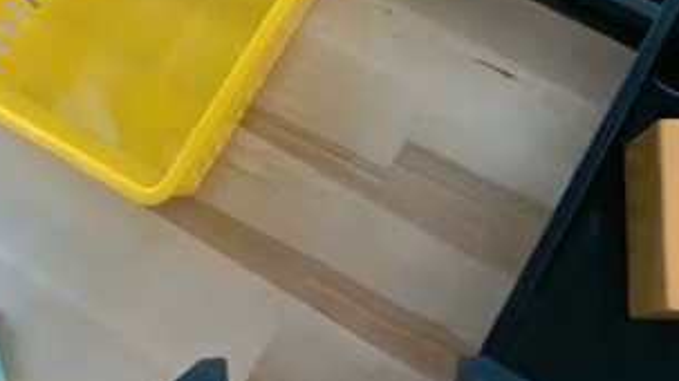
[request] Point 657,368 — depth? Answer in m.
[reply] 0.249 m
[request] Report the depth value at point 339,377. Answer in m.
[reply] 0.249 m
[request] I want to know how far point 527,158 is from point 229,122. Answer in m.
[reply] 0.107 m
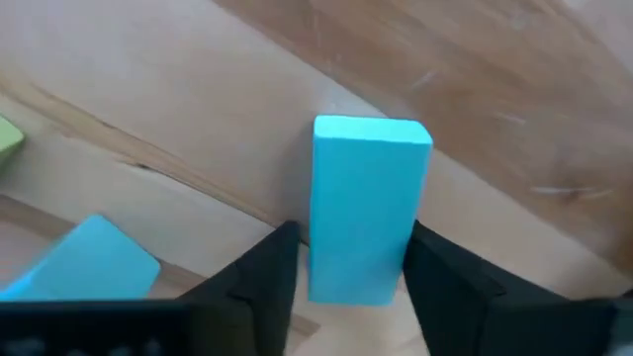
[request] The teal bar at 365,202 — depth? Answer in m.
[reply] 0.086 m
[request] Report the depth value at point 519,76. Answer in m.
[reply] 0.080 m
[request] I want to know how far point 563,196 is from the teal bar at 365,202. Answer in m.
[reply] 0.065 m
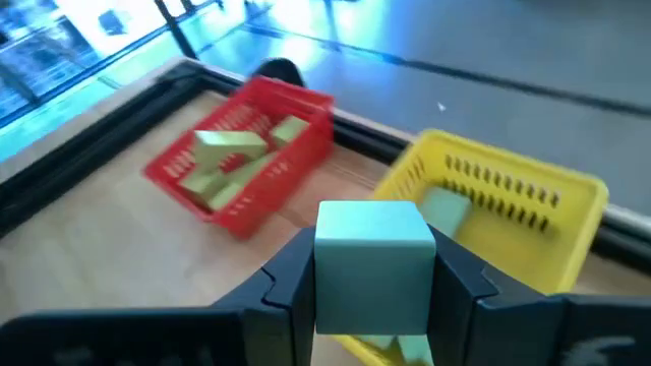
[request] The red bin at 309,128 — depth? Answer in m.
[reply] 0.284 m
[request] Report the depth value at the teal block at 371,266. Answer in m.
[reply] 0.083 m
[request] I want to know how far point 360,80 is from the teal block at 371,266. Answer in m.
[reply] 2.012 m
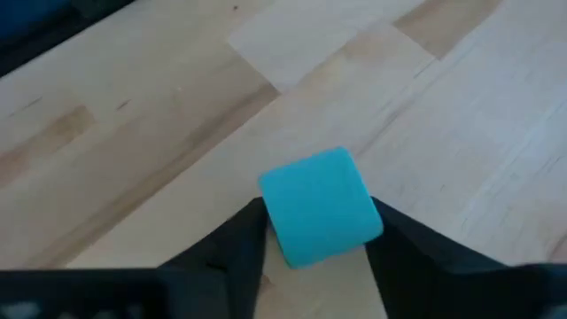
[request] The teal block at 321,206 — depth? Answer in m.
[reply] 0.081 m
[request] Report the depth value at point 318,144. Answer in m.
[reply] 0.122 m
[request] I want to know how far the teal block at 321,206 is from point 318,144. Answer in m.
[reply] 0.045 m
